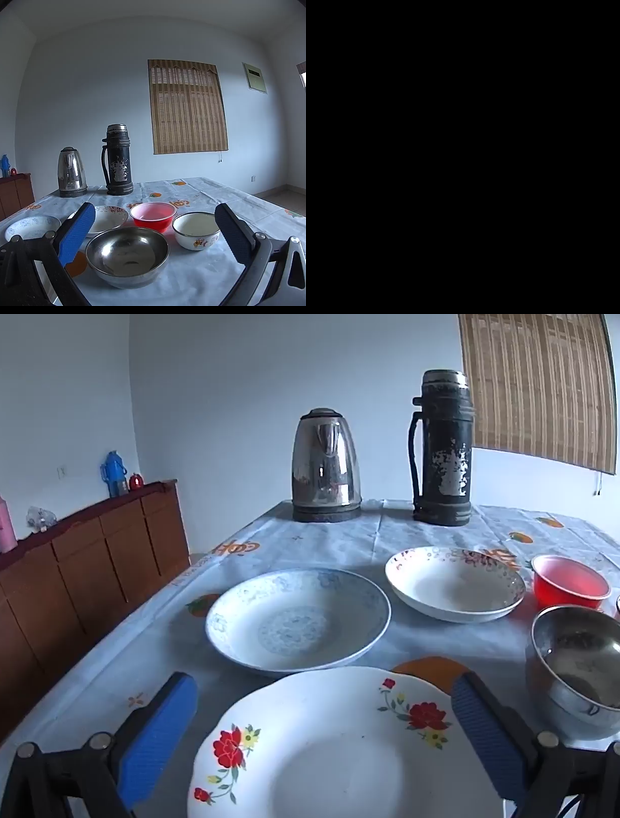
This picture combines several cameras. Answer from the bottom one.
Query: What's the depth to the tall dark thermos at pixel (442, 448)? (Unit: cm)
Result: 54.2 cm or so.
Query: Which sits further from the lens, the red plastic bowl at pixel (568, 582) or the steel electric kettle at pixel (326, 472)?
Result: The steel electric kettle sits farther back.
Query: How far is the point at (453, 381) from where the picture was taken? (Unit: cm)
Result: It's about 48.2 cm away.
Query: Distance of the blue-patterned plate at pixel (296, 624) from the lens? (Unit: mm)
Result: It's 312 mm away.
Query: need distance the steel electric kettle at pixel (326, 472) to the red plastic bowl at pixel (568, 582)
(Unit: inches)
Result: Around 19.7 in, point to point.
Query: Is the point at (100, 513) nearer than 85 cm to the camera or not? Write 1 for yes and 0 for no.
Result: 0
